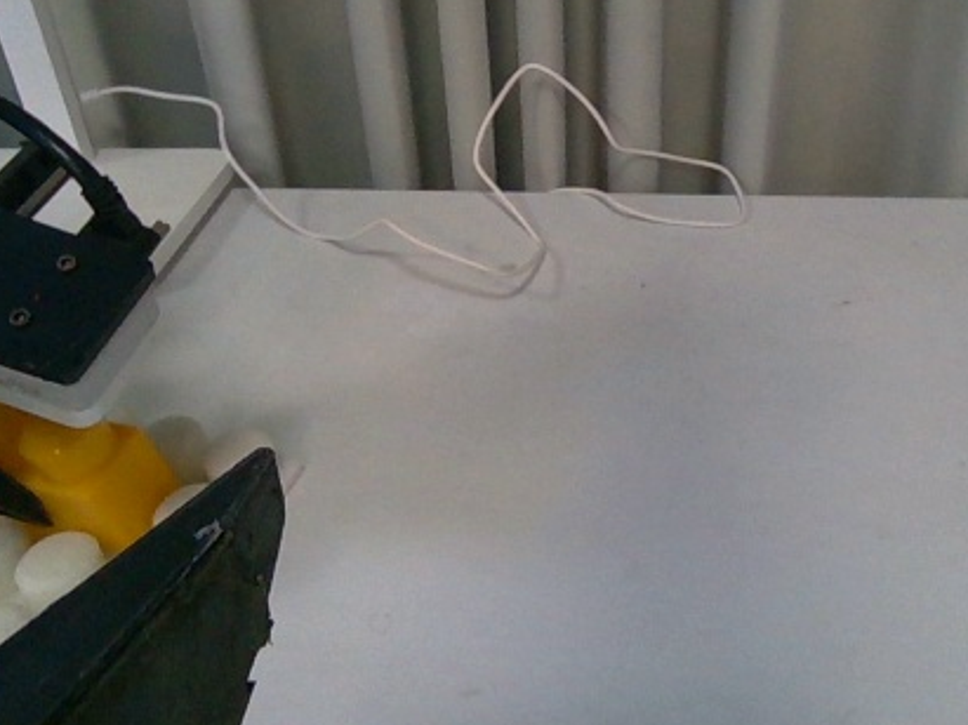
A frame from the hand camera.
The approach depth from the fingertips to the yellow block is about 15.7cm.
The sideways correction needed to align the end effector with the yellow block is 16.4cm left.
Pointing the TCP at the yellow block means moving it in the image down.
